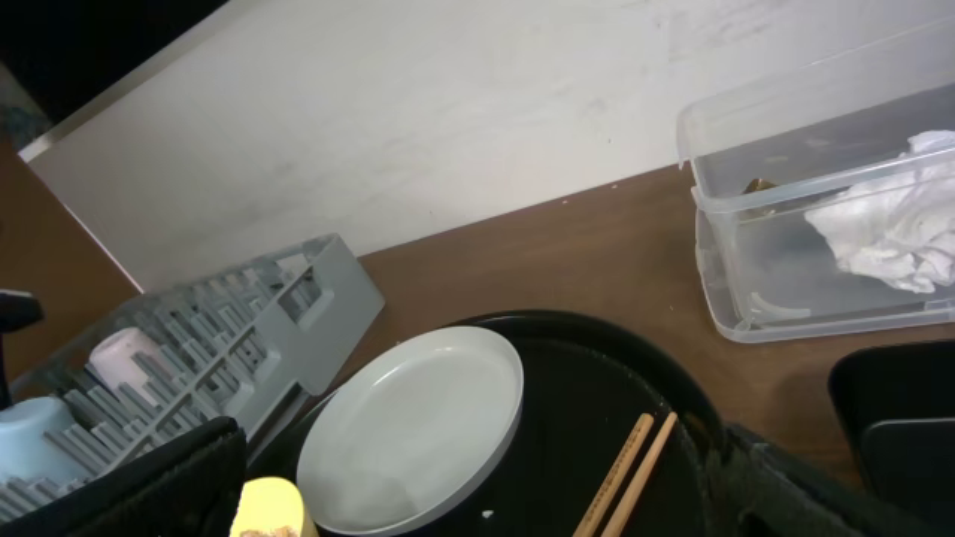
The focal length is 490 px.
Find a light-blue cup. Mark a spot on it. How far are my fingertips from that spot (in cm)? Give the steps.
Where the fingertips would meet: at (472, 444), depth ≈ 9.5 cm
Light-blue cup: at (32, 457), depth ≈ 47.1 cm
Ahead = object depth − fingertip depth = 47.1 − 9.5 = 37.6 cm
Right of the fingertips ≈ -43.2 cm
Down from the fingertips ≈ 15.2 cm
Distance = √(ahead² + right² + down²) = √(37.6² + (-43.2)² + 15.2²) = 59.3 cm
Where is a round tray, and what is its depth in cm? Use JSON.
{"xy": [602, 379], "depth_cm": 33.2}
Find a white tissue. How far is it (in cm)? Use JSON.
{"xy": [887, 230], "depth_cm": 26.1}
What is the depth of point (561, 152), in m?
0.600
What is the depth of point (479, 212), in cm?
67.9
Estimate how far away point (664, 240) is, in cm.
44.7
